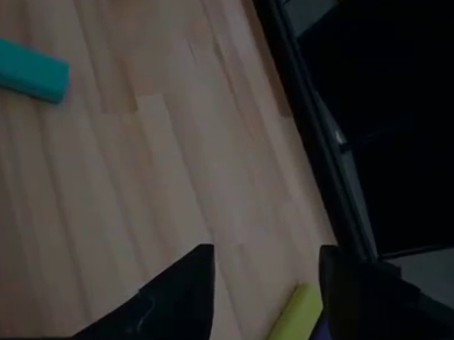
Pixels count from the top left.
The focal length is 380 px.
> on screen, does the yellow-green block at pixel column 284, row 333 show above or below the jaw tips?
below
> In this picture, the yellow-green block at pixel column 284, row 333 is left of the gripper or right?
right
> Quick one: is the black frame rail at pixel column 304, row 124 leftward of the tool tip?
no
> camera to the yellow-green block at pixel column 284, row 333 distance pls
~0.267 m
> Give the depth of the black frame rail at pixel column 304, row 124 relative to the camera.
~0.353 m
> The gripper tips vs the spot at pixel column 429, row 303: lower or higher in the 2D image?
higher
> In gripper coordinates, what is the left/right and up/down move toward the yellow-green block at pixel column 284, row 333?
right by 0.028 m, then down by 0.129 m
